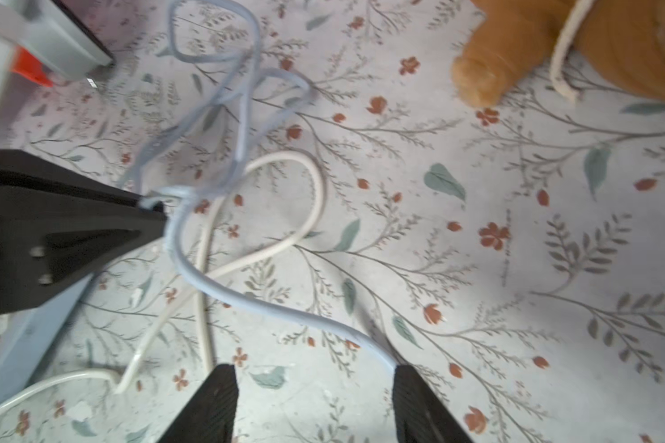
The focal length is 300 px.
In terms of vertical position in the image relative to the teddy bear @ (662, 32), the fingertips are further down.
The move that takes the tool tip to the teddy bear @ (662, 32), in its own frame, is 0.16 metres right, 0.10 metres up and 0.10 metres forward.
